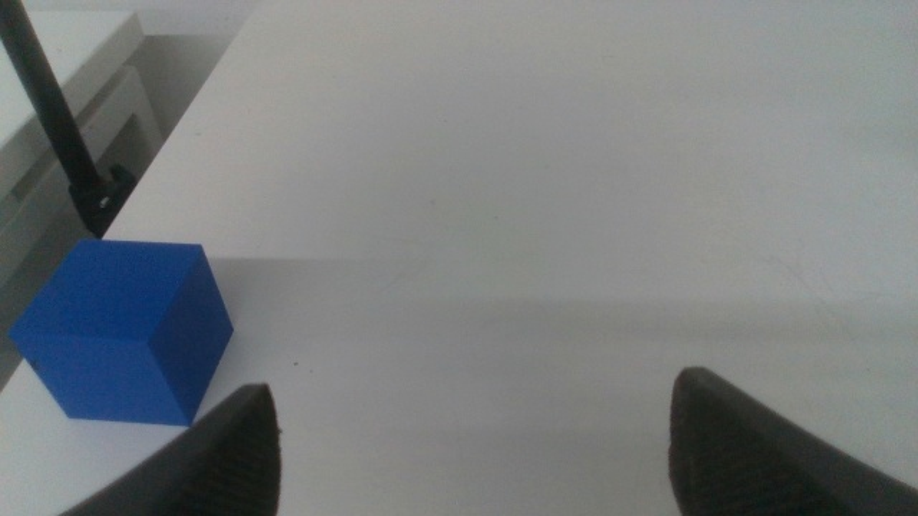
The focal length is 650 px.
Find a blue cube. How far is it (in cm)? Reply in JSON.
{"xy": [122, 330], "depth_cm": 21.2}
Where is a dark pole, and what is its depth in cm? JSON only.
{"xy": [101, 195], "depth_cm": 42.2}
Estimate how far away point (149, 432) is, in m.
0.237
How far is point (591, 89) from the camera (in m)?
0.435
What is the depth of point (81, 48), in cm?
48.1
